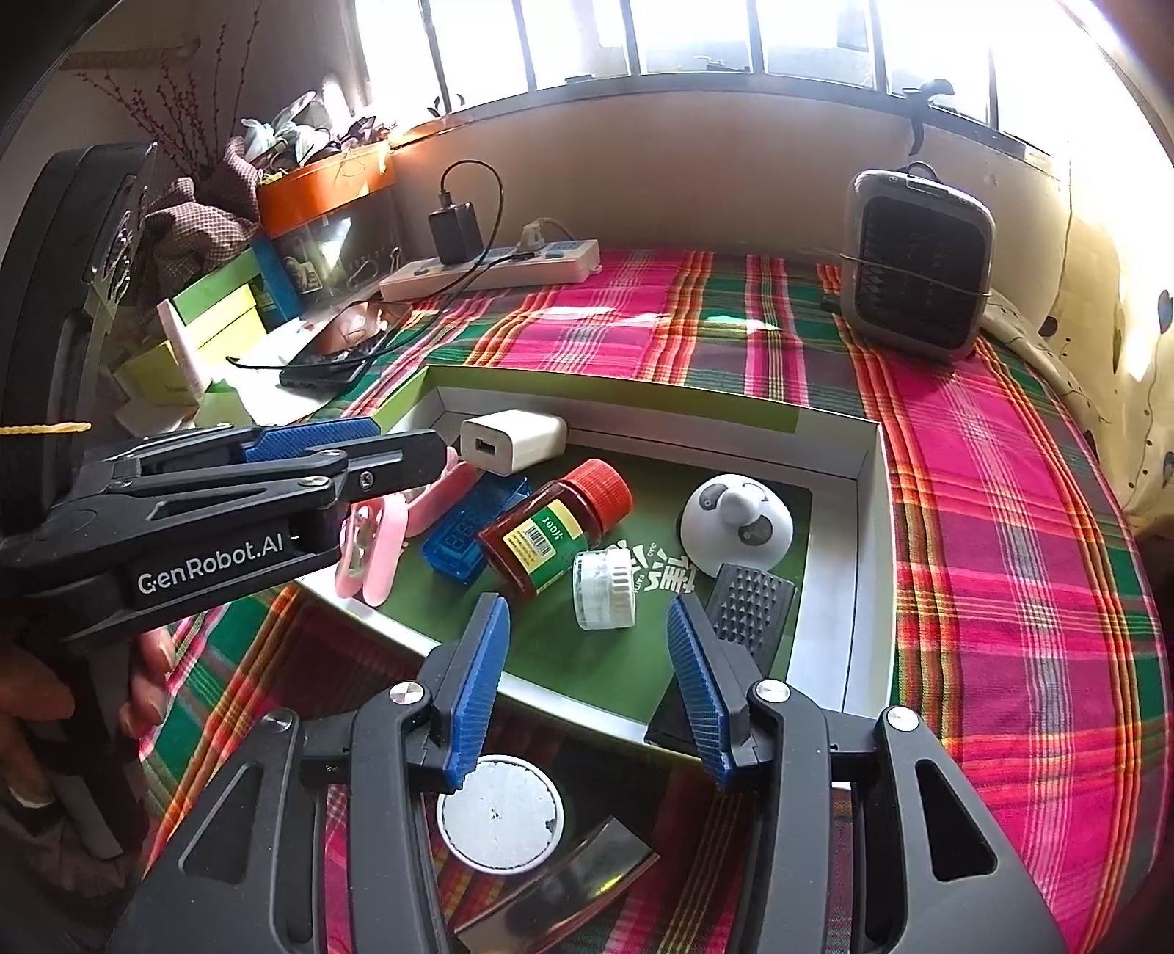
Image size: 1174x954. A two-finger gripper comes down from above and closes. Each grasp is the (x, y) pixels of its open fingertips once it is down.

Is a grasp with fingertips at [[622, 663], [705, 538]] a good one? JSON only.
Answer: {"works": false, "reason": "slips"}

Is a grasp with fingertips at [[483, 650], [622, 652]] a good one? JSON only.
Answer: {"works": false, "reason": "finger_hits_object"}

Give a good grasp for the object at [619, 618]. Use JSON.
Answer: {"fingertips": [[551, 612], [664, 602]]}

